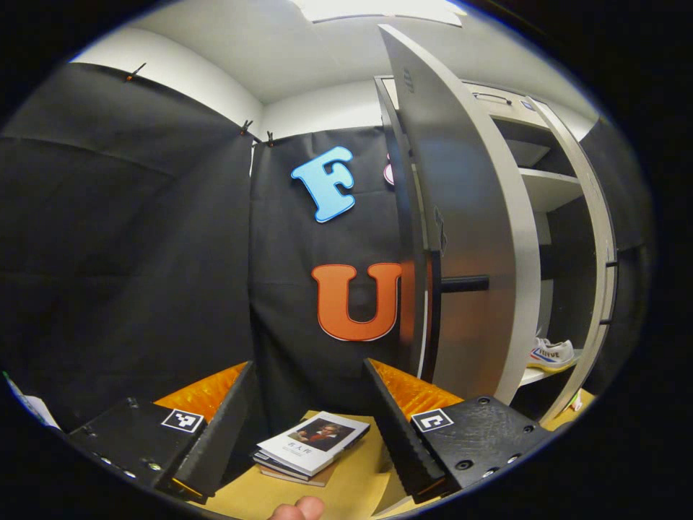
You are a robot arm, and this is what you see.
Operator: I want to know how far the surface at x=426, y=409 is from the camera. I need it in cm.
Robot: about 7.7 cm
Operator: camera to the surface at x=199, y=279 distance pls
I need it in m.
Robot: about 0.594 m
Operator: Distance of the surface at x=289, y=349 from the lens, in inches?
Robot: about 30.4 in
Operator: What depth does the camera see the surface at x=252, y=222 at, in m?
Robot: about 0.847 m
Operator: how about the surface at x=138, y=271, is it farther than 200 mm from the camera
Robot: yes
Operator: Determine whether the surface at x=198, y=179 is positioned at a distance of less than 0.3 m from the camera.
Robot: no
